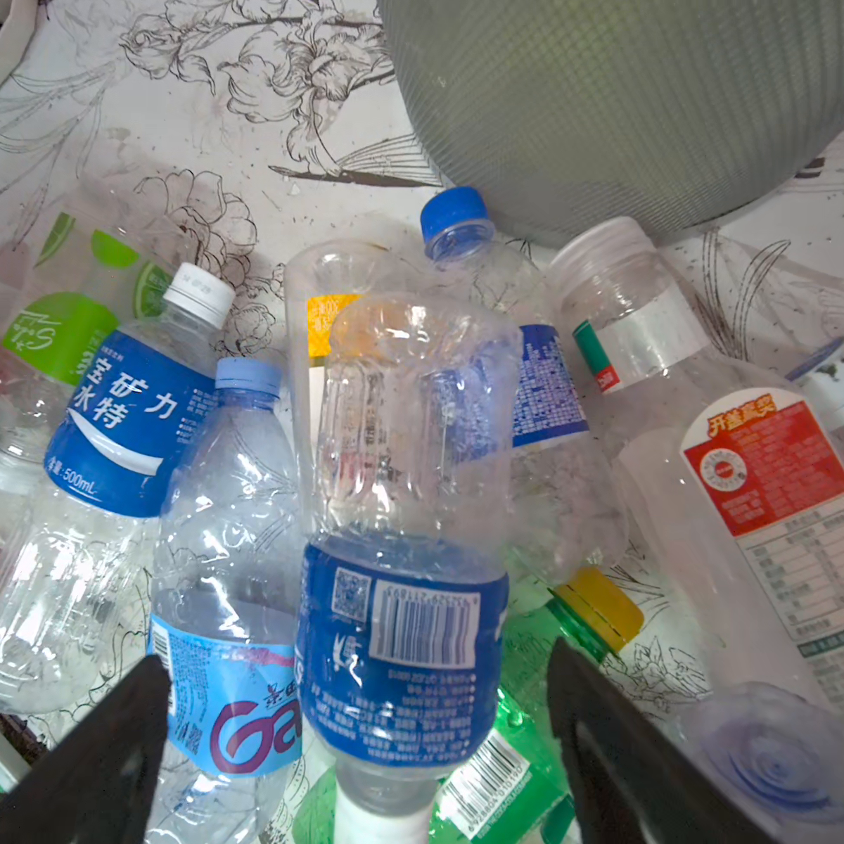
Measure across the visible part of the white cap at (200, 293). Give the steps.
True size ≈ 3.0 cm
Endpoints: (172, 278), (228, 308)
Size in the image = √((228 - 172)² + (308 - 278)²) = 64 px
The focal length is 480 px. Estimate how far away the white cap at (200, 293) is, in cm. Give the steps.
Depth = focal length × true size / size in the image = 480 × 3.0 / 64 = 22.5 cm
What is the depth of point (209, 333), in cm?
24.4
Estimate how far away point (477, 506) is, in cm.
14.2
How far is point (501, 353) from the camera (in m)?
0.14
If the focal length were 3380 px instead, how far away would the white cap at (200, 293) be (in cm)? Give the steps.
Depth = focal length × true size / size in the image = 3380 × 3.0 / 64 = 158.4 cm
